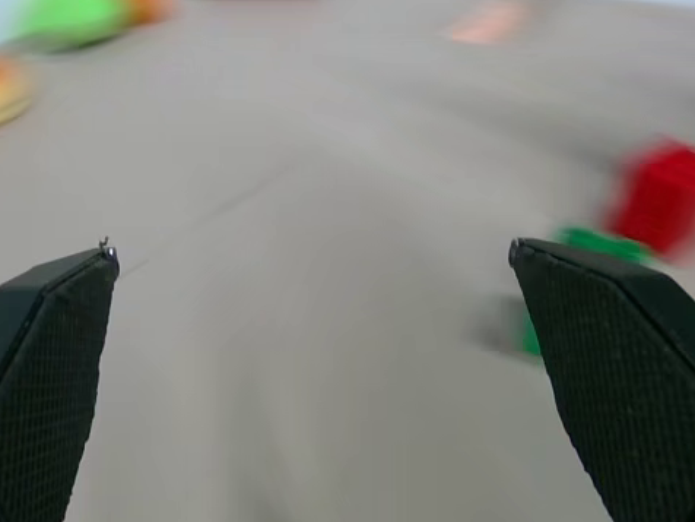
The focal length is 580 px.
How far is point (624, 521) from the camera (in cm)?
7.0
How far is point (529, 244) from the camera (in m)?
0.098
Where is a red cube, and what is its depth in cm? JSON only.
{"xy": [676, 182], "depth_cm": 22.8}
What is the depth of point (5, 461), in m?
0.060
